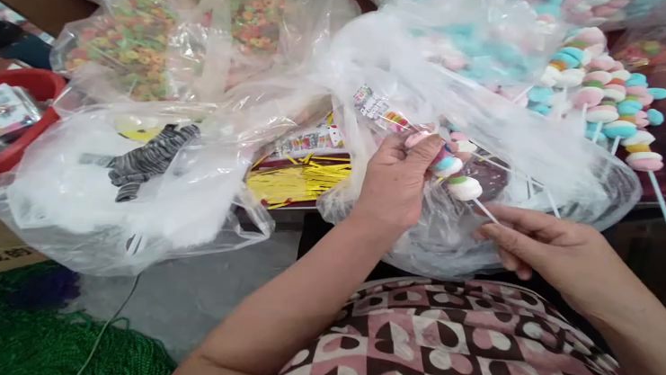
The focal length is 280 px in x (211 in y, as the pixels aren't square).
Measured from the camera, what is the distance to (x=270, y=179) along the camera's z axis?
0.379 metres

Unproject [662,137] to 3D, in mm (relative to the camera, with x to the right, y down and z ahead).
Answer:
(401, -80, 320)

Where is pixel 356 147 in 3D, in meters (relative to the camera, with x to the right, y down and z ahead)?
(0.028, -0.065, 0.330)

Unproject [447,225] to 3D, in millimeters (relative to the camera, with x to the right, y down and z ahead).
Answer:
(124, 51, 316)

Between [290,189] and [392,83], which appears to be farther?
[290,189]

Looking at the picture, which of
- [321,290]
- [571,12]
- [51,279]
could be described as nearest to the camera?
[321,290]

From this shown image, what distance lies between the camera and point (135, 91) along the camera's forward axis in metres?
0.469

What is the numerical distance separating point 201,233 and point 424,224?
253 millimetres

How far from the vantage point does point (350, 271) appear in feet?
0.877

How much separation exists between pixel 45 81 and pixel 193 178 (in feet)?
1.139

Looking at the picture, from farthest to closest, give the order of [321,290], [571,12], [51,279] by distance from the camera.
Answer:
1. [51,279]
2. [571,12]
3. [321,290]

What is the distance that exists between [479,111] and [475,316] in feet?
0.845

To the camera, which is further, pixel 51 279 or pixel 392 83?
pixel 51 279

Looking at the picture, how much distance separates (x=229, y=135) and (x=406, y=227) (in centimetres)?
24.9

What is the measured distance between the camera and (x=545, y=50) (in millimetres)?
236

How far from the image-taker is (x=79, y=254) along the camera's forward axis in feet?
1.118

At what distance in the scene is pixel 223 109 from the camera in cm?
33.5

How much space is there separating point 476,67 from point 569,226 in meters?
0.245

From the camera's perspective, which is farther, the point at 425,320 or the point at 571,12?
the point at 571,12

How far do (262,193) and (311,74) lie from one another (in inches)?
8.36

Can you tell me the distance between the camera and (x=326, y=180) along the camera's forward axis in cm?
37.3

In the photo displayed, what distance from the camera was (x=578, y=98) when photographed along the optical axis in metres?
0.296

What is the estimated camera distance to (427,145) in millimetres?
252
